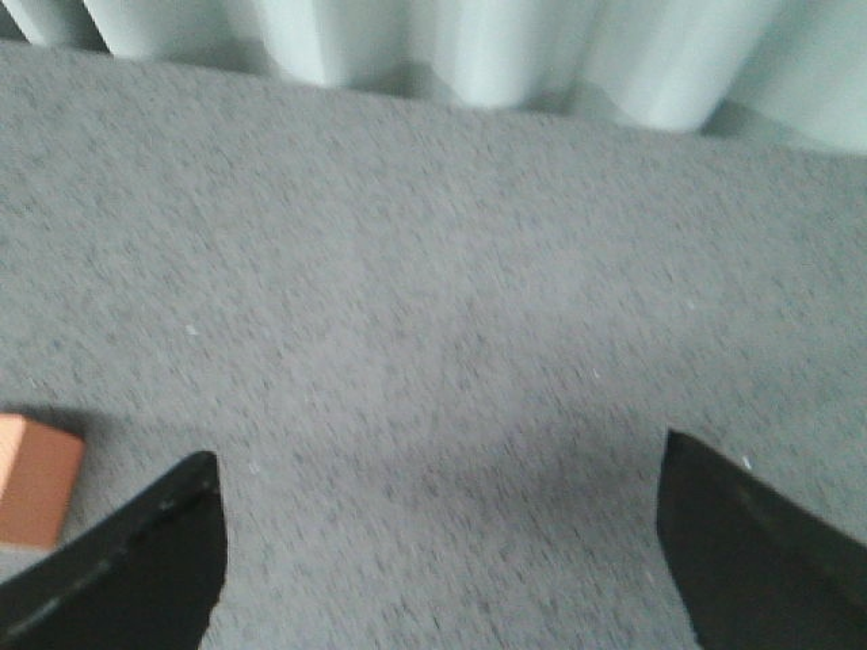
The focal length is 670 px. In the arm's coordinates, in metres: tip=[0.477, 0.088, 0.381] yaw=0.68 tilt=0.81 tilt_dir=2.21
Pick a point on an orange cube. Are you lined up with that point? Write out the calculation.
Orange cube: at (41, 457)
Where the gripper would land if lowered straight down: (426, 587)
Error right in the picture ≈ -0.190 m
Error up in the picture ≈ 0.060 m
Picture right, in the arm's axes = (cos(yaw), sin(yaw)) = (cos(0.68), sin(0.68)) = (0.778, 0.629)
Picture up, in the arm's axes = (-sin(yaw), cos(yaw)) = (-0.629, 0.778)
Move = error right · picture right + error up · picture up = -0.190 · (0.778, 0.629) + 0.060 · (-0.629, 0.778) = (-0.186, -0.073) m
Target = tip + move = (0.477, 0.088) + (-0.186, -0.073) = (0.291, 0.015) m
Distance to move = √((-0.186)² + (-0.073)²) = 0.200 m
Lined up (within 0.02 m)? 0.200 ≥ 0.02, so no
